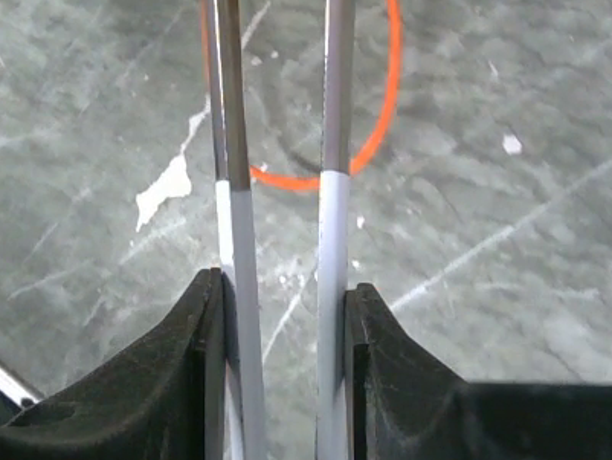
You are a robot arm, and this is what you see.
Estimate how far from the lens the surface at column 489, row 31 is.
255 mm.
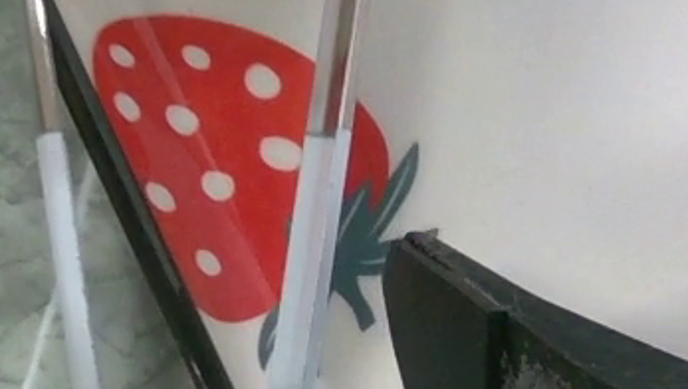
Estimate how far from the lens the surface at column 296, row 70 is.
194 mm.
